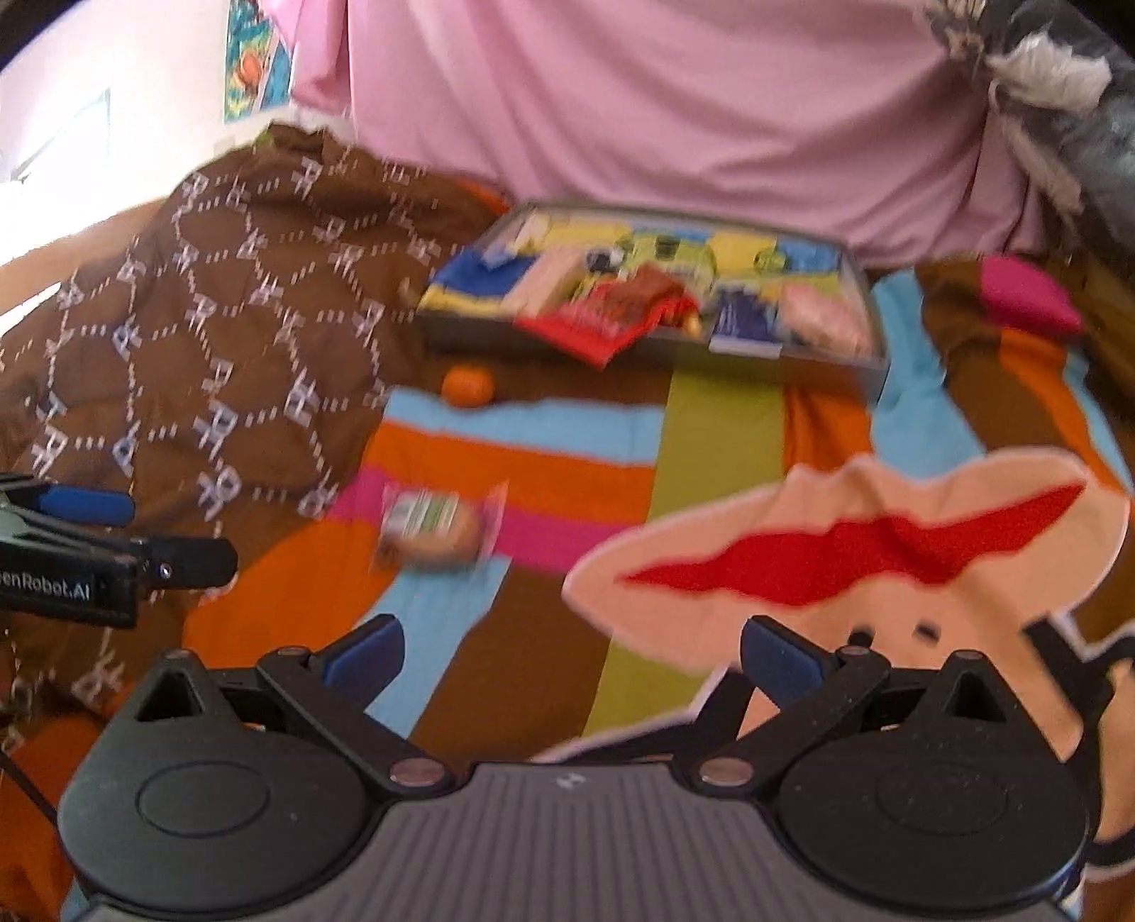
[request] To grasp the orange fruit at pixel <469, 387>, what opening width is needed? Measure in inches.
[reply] My estimate is 1.5 inches.
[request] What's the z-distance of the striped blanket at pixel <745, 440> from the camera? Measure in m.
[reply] I'd say 0.314 meters.
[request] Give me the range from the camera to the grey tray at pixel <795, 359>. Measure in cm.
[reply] It's about 30.9 centimeters away.
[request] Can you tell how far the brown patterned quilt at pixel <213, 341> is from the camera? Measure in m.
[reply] Somewhere near 0.332 meters.
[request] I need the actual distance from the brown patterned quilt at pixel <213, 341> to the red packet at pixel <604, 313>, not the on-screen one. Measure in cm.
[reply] Somewhere around 30.5 centimeters.
